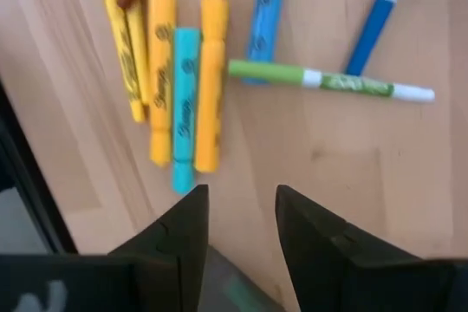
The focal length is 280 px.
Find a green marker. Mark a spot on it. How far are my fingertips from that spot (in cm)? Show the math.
Where the fingertips would meet: at (244, 202), depth ~ 10.9 cm
Green marker: at (275, 73), depth ~ 18.1 cm
Ahead = object depth - fingertip depth = 18.1 - 10.9 = 7.2 cm
Right of the fingertips ~ 2.7 cm
Down from the fingertips ~ -7.1 cm
Distance = sqrt(ahead**2 + right**2 + down**2) = sqrt(7.2**2 + 2.7**2 + (-7.1)**2) = 10.5 cm
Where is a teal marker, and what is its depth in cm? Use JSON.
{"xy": [186, 35], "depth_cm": 19.0}
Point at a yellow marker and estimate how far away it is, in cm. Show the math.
Position in the image: (213, 29)
Edges: (200, 85), (222, 86)
Size in pixels = sqrt((222 - 200)**2 + (86 - 85)**2) = 22 px
True size ~ 1.6 cm
Depth = focal length * true size / size in pixels = 280 * 1.6 / 22 = 20.4 cm
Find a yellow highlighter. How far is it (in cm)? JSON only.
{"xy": [117, 16], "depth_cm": 19.9}
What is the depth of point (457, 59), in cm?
18.5
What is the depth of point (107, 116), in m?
0.236
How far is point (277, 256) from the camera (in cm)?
25.2
